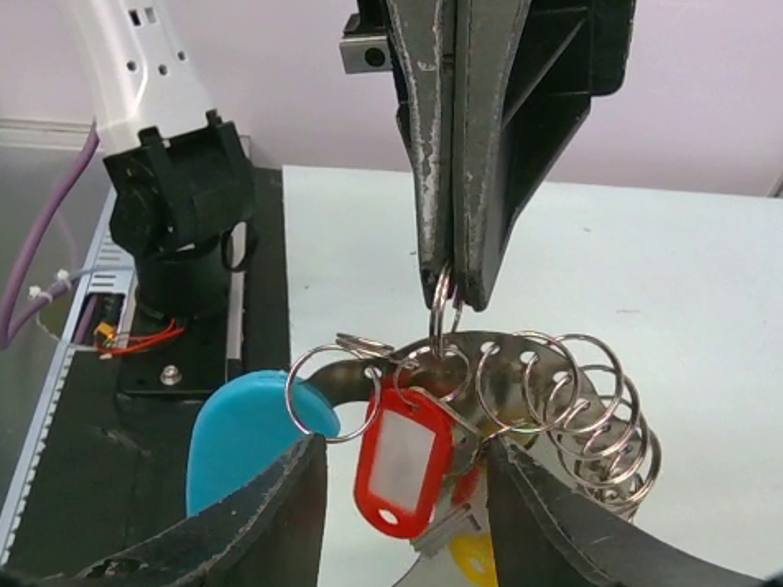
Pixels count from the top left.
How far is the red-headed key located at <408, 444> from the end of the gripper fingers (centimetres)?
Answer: 0.5
